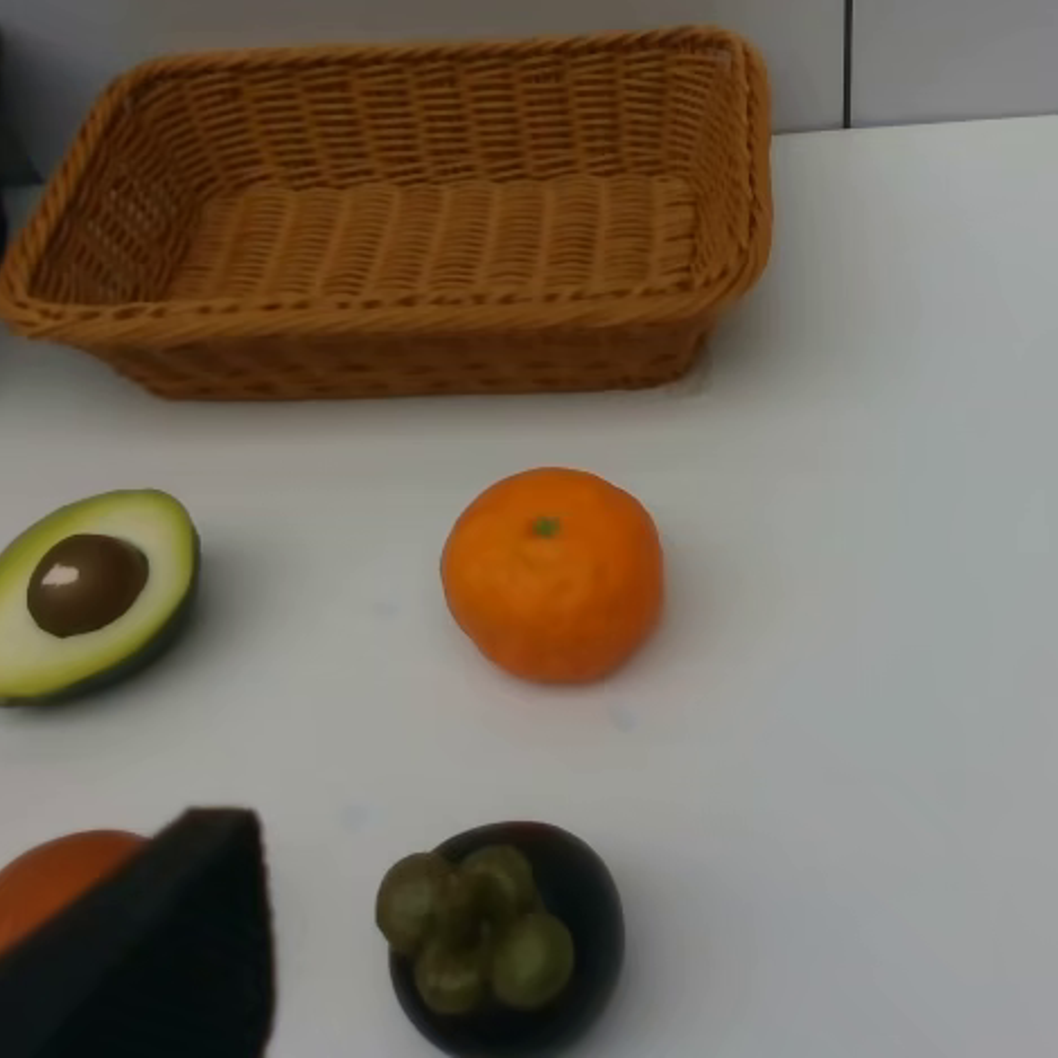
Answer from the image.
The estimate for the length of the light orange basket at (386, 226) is 312 millimetres.
